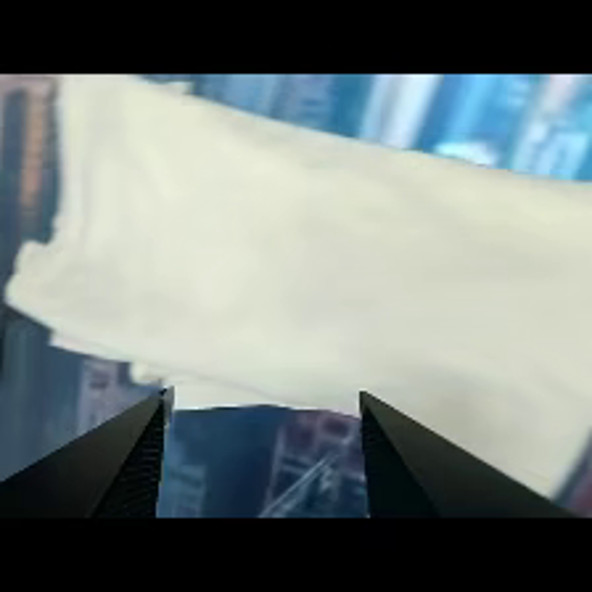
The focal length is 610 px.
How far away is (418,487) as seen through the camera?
0.482 feet

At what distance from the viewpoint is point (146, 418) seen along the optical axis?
166 mm

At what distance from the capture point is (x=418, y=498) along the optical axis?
14.7cm

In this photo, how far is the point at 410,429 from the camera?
17.9 centimetres

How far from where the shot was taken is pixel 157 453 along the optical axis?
0.18 meters

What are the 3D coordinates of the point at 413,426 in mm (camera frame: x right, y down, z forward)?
(47, 29, 181)

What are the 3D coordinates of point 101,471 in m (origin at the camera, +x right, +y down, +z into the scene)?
(-0.034, 0.031, 0.133)

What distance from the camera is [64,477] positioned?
0.13 metres

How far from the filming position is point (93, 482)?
0.13 m

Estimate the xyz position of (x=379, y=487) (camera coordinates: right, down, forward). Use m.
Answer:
(0.035, 0.046, 0.174)

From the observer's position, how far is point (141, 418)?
16.5 centimetres

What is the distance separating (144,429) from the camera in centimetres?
15.9
